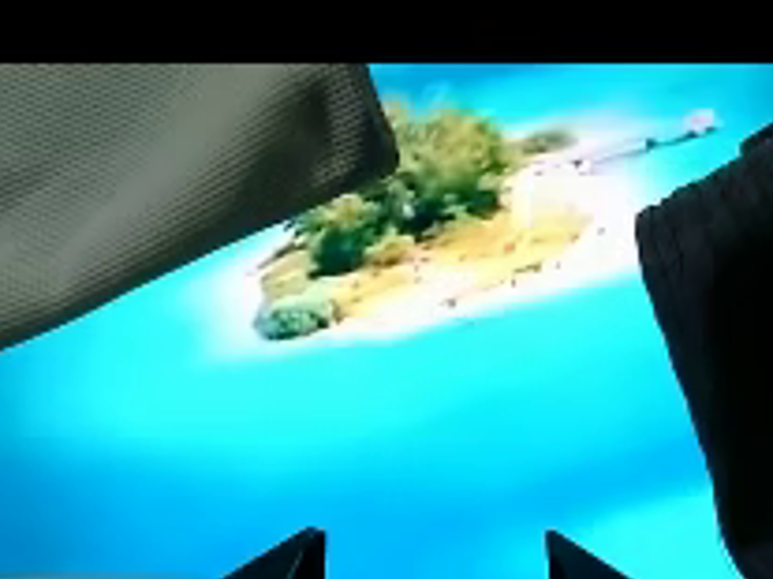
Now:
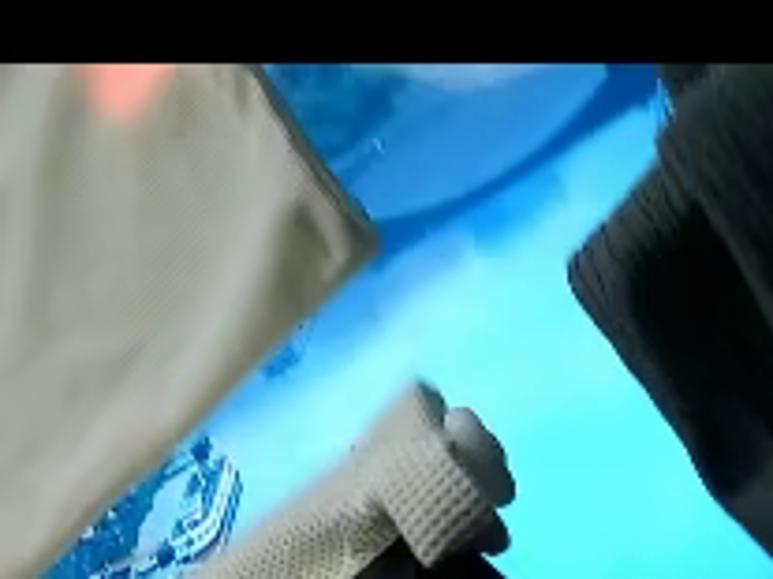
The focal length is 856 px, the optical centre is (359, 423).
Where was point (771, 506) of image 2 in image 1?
out of view
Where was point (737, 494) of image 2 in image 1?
[747, 546]
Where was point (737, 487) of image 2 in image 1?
[750, 539]
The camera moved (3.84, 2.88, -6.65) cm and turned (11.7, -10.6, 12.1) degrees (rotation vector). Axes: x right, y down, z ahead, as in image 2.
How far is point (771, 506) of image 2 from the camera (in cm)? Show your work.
Match in image 1: out of view, so can't triangulate
Depth by eye ~ 26.6 cm
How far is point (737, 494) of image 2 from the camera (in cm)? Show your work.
Match in image 1: (747, 546)
Lens distortion: small
Corrected for the turn = (747, 546) rotated by (-11.7, 10.6, -12.1) degrees = (1022, 638)
Disparity in x = 1022 - 737 = 285 px
Pixels from centre = 1022 - 359 = 663 px
Depth = (focal length * move right - pixels from centre * move ahead) / disparity = (856 * 3.84 - 663 * (-6.65)) / 285 = (3287.04 - (-4408.95)) / 285 = 7695.99 / 285 = 27.0 cm
